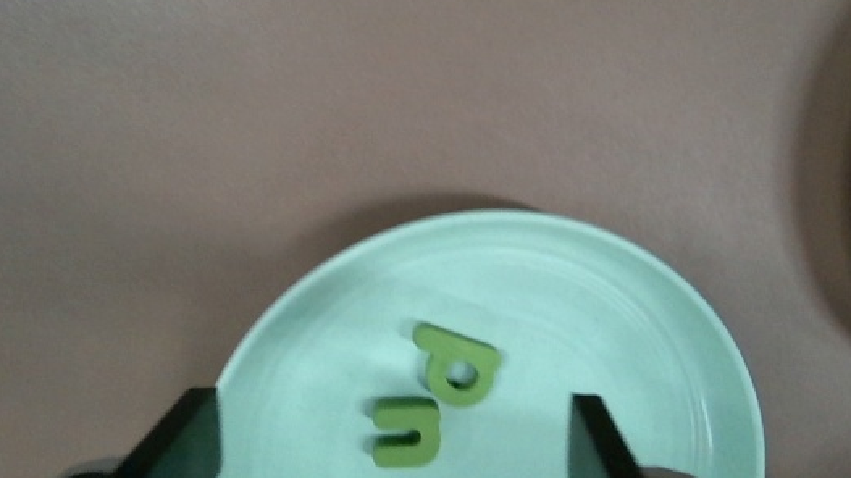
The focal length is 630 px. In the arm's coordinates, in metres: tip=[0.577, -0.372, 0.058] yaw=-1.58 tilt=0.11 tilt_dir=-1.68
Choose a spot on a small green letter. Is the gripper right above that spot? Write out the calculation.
Small green letter: at (452, 351)
Going straight down, the gripper lands at: (387, 349)
Offset right in the picture ≈ 0.022 m
Offset up in the picture ≈ 0.000 m
Picture right, in the arm's axes = (cos(yaw), sin(yaw)) = (cos(-1.58), sin(-1.58)) = (-0.009, -1.000)
Picture up, in the arm's axes = (-sin(yaw), cos(yaw)) = (1.000, -0.009)
Move = offset right * picture right + offset up * picture up = 0.022 * (-0.009, -1.000) + 0.000 * (1.000, -0.009) = (0.000, -0.022) m
New position = tip + move = (0.577, -0.372) + (0.000, -0.022) = (0.577, -0.394) m
Distance to move = sqrt(0.000^2 + (-0.022)^2) = 0.022 m
Lined up (within 0.02 m)? 0.022 >= 0.02, so no
